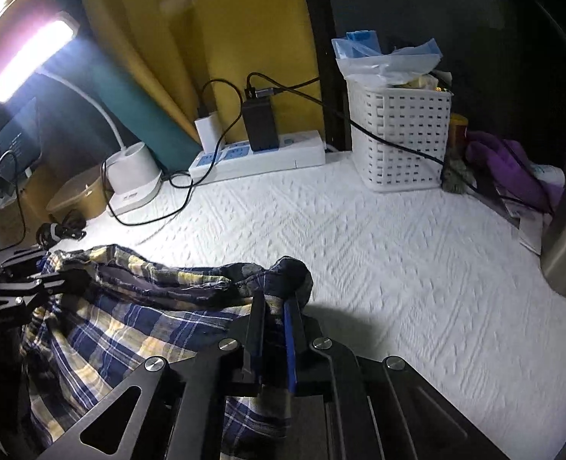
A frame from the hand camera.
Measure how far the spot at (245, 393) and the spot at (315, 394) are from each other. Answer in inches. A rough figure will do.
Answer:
1 inch
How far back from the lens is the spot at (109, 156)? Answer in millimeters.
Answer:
323 millimeters
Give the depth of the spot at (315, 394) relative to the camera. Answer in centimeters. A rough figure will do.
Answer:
6 centimeters
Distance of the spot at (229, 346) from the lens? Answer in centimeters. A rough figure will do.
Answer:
7 centimeters
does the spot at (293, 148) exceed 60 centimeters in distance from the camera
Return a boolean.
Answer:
False
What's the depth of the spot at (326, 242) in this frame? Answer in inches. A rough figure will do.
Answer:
8 inches
